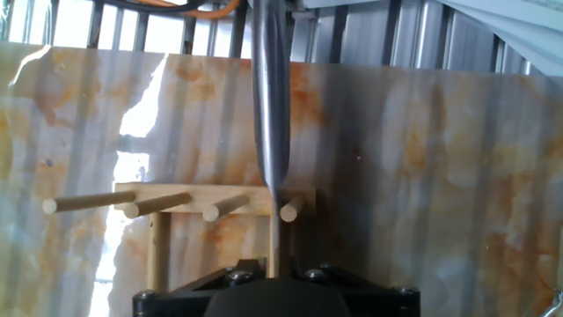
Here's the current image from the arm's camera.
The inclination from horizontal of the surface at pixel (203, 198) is 5°.
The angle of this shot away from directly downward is 6°.
